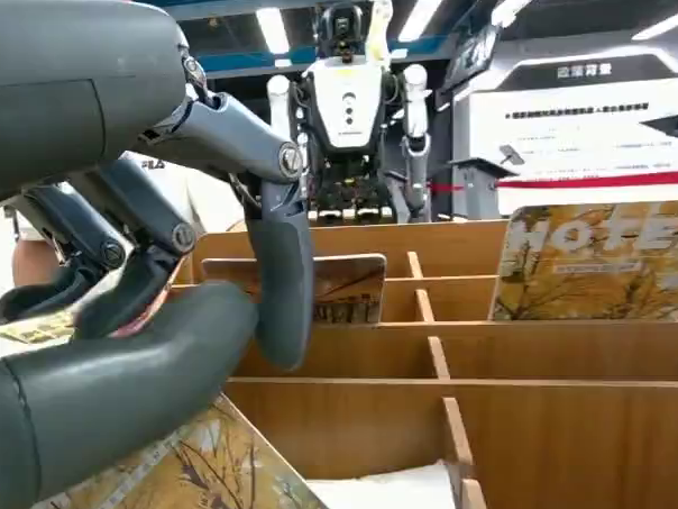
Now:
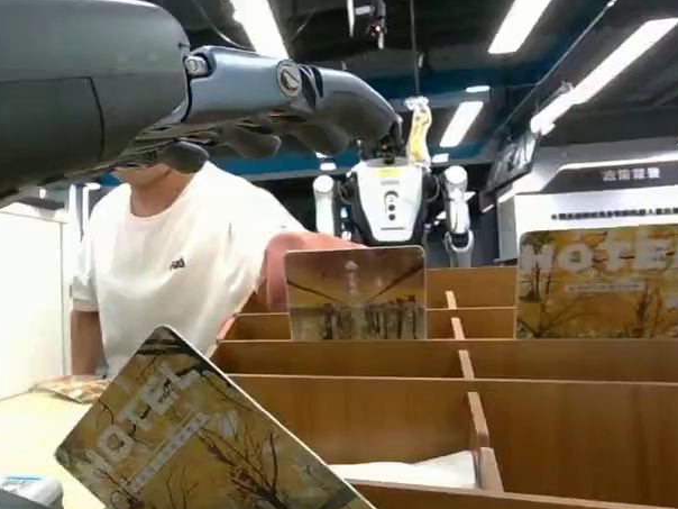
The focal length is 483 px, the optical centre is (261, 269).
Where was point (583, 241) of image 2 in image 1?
[584, 217]
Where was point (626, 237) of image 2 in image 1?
[634, 214]
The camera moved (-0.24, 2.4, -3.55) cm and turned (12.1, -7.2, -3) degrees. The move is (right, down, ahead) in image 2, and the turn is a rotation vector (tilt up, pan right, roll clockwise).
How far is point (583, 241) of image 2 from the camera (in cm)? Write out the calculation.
In image 1: (584, 217)
Lens distortion: small
Without the rotation = (584, 217) rotated by (-12.1, 7.2, 3) degrees = (682, 340)
Disparity in x = 682 - 583 = 99 px
Pixels from centre = 682 - 261 = 421 px
Depth = (focal length × move right - pixels from centre × move ahead) / disparity = (483 × (-0.24) - 421 × (-3.55)) / 99 = (-115.92 - (-1494.55)) / 99 = 1378.63 / 99 = 13.9 cm
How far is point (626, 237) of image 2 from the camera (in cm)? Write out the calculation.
In image 1: (634, 214)
Lens distortion: small
Without the rotation = (634, 214) rotated by (-12.1, 7.2, 3) degrees = (743, 340)
Disparity in x = 743 - 626 = 117 px
Pixels from centre = 743 - 261 = 482 px
Depth = (focal length × move right - pixels from centre × move ahead) / disparity = (483 × (-0.24) - 482 × (-3.55)) / 117 = (-115.92 - (-1711.1)) / 117 = 1595.18 / 117 = 13.6 cm
